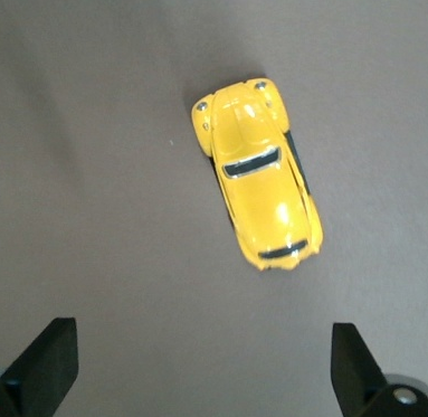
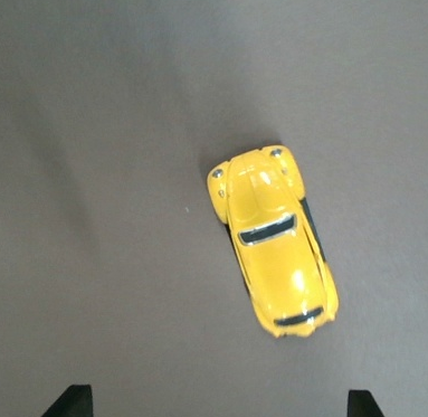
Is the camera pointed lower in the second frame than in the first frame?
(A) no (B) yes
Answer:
(A)
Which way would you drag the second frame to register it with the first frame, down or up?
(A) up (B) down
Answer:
(A)
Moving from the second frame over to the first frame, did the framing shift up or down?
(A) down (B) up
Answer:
(A)
